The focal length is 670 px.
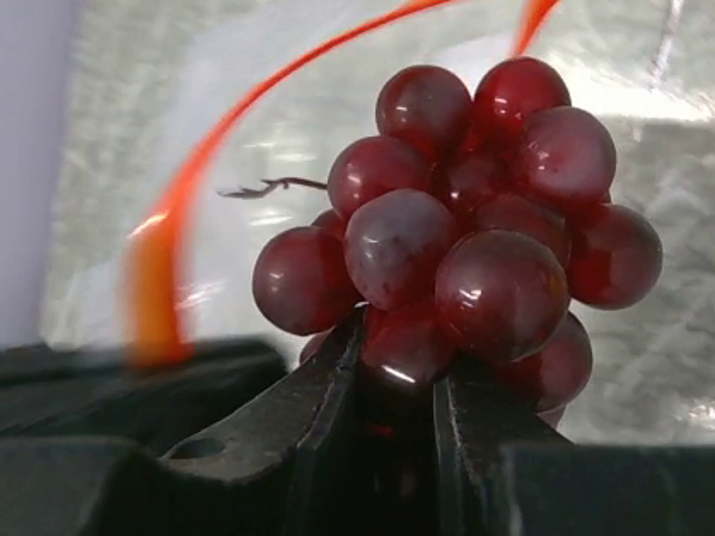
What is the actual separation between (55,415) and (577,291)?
4.02 inches

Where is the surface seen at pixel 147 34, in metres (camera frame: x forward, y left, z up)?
(0.520, 0.158, 0.178)

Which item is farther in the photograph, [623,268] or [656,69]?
[656,69]

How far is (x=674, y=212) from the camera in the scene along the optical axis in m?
0.26

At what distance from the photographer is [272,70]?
0.43 metres

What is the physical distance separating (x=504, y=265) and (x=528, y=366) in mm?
27

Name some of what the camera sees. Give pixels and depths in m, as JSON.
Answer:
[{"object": "zipper", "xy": [296, 60], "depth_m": 0.411}]

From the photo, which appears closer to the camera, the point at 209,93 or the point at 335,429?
the point at 335,429

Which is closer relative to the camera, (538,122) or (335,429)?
(335,429)

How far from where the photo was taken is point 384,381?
107 mm

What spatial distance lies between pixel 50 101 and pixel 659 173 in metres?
0.55

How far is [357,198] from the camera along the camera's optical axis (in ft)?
0.41

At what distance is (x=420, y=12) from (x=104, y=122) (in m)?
0.33

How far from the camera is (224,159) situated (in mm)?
463

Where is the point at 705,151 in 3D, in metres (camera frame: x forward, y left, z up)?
(0.254, -0.139, 0.047)

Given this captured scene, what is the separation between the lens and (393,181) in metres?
0.12

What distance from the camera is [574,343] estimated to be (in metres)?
0.12

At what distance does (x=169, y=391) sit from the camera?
0.15 metres
